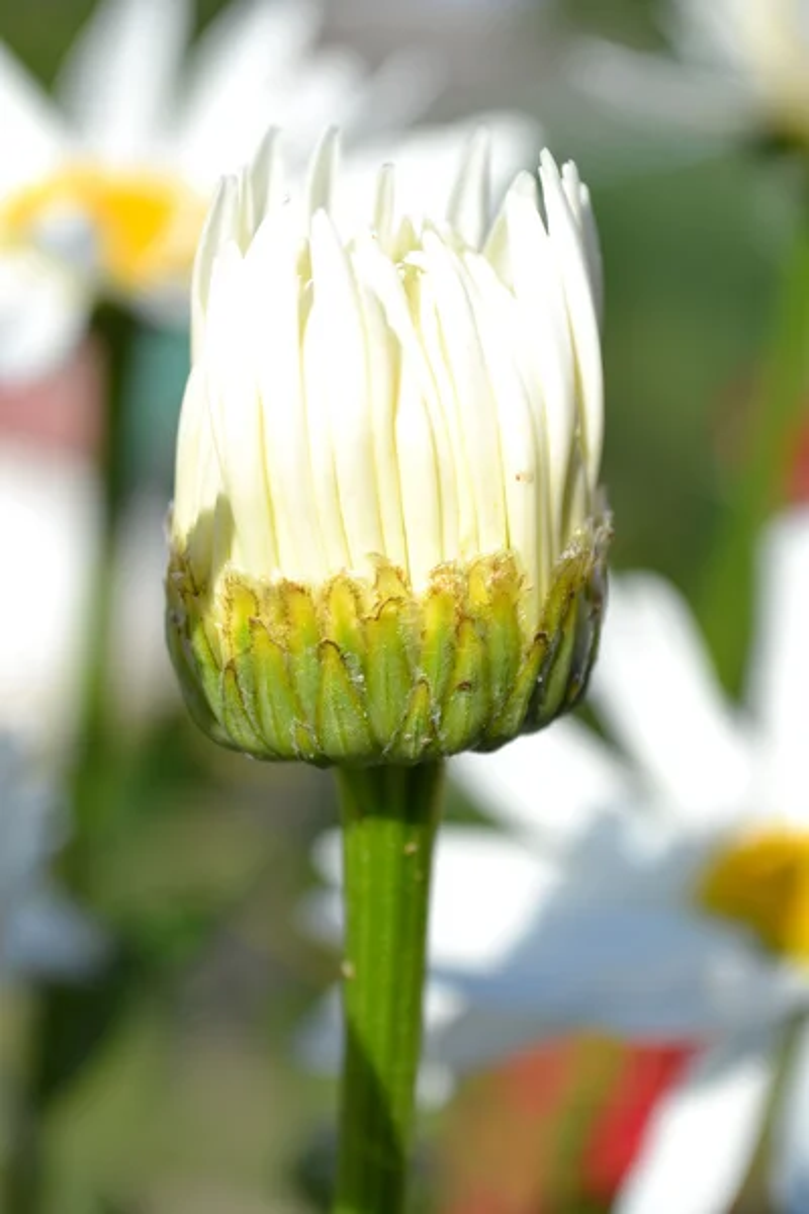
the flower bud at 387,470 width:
1.6 cm
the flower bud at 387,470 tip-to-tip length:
2.5 cm
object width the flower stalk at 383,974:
0.3 cm
